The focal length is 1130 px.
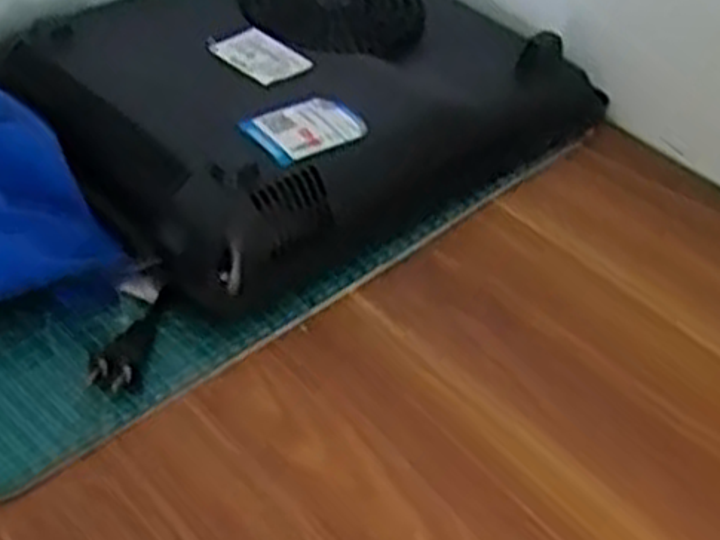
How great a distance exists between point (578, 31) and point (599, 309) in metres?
0.229

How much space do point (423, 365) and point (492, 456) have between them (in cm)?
6.2

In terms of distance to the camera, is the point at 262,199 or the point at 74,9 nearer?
the point at 262,199

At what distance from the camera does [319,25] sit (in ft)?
2.518

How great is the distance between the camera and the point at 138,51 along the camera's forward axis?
73.7 cm

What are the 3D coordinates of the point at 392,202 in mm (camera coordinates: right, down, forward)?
(19, -39, 645)

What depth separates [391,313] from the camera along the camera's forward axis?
608 mm

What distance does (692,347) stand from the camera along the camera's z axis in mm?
616

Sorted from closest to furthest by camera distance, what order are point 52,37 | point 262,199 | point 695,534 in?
point 695,534 → point 262,199 → point 52,37

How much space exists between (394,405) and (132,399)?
128 millimetres

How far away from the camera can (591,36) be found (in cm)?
75.6

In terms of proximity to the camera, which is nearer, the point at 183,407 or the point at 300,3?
the point at 183,407

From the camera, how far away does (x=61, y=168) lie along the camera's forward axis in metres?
0.604

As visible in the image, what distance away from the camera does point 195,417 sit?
0.549 meters

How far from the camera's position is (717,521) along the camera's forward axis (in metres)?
0.529

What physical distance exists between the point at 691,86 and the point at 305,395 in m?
0.349

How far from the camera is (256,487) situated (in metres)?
0.529

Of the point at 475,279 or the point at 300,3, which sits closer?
the point at 475,279

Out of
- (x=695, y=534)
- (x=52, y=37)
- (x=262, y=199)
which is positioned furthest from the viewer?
(x=52, y=37)

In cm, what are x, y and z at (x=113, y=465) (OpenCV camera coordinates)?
(-11.5, 9.1, 52.7)

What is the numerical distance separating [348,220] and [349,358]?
3.48 inches

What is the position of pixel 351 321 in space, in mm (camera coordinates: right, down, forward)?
(-5, 27, 603)

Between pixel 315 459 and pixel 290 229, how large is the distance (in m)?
0.134
